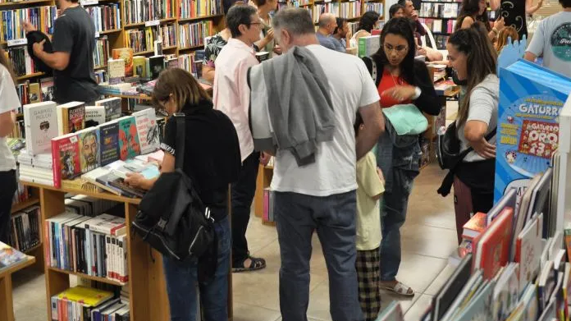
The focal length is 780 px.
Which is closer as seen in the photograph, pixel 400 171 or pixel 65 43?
pixel 400 171

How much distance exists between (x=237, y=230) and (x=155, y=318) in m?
1.16

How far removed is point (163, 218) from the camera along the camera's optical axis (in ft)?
10.1

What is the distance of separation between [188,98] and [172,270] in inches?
28.1

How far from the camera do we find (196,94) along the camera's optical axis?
10.2 feet

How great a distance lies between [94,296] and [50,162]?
2.24 ft

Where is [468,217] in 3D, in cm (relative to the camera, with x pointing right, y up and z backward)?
(91, -29, -394)

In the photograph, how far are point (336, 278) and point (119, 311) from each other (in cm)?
104

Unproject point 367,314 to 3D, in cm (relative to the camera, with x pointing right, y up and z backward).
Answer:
(41, -78, -399)

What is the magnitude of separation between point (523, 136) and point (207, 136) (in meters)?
1.21

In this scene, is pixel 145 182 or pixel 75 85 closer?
pixel 145 182

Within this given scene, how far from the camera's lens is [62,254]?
370 centimetres

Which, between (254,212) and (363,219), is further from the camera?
(254,212)

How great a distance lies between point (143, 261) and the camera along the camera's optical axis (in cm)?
362

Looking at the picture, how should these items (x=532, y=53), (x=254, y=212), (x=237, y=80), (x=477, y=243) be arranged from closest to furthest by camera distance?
(x=477, y=243)
(x=237, y=80)
(x=532, y=53)
(x=254, y=212)

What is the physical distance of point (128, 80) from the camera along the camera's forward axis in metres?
6.32

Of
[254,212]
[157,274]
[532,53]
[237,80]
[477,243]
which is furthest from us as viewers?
[254,212]

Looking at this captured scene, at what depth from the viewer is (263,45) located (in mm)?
6286

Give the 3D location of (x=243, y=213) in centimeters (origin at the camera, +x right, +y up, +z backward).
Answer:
(-25, -32, -466)

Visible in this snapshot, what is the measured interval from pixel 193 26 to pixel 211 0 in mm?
476

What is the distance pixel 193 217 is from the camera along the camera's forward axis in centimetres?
310

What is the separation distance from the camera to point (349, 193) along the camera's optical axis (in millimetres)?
3428

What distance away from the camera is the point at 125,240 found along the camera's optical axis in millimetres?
3519
